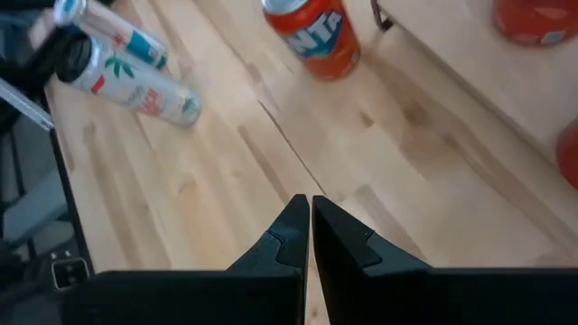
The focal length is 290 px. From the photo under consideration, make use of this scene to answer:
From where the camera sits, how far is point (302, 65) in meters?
0.352

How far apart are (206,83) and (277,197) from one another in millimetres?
199

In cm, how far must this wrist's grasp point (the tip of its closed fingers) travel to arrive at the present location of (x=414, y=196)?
19.8

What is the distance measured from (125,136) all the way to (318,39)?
366 mm

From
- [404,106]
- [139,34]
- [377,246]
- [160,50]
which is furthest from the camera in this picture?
[160,50]

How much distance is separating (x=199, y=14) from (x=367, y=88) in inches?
11.65

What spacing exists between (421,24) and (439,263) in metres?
0.209

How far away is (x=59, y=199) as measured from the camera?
517 millimetres

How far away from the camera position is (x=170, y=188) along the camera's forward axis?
0.408 metres

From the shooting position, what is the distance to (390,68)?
12.01 inches

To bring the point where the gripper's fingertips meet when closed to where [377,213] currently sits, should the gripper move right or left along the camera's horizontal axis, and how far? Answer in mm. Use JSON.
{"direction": "right", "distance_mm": 77}

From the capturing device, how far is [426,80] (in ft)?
0.942

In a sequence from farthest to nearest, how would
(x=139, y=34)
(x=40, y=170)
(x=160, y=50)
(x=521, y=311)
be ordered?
(x=40, y=170) → (x=160, y=50) → (x=139, y=34) → (x=521, y=311)

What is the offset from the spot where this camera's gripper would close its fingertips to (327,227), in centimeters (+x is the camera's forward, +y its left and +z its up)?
(-3.0, 0.0, 0.0)

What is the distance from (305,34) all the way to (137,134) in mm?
336

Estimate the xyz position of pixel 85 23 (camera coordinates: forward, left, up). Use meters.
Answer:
(0.356, 0.247, 0.167)

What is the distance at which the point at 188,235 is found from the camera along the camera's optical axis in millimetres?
379

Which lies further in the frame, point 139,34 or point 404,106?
point 139,34

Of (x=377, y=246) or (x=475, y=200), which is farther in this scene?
(x=475, y=200)

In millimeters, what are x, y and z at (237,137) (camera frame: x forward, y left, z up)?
(373, 62, 29)

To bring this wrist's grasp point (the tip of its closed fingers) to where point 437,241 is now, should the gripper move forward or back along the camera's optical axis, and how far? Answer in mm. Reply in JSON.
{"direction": "forward", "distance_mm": 150}

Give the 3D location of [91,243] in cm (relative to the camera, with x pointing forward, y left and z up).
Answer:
(45.9, 30.8, -13.1)

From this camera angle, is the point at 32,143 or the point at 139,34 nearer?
the point at 139,34

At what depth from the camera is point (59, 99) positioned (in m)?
0.583

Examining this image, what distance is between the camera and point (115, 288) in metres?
0.034

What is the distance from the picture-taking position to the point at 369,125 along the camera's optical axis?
0.997 feet

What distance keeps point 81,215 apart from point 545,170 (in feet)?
1.993
